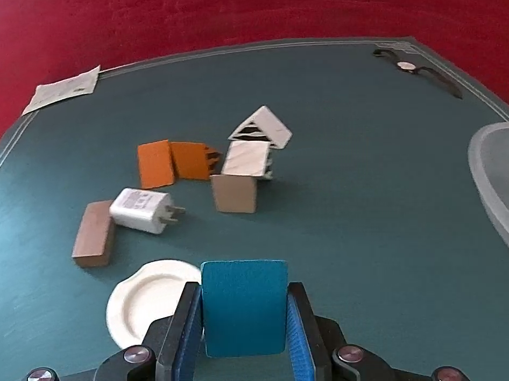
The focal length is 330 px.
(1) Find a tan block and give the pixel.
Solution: [234, 193]
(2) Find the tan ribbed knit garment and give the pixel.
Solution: Tan ribbed knit garment not found
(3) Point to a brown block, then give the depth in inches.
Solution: [93, 234], 9.2 inches
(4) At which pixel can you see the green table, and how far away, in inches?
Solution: [379, 258], 8.4 inches
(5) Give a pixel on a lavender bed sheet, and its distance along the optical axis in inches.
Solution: No lavender bed sheet in view
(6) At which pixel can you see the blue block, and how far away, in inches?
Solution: [244, 305], 4.2 inches
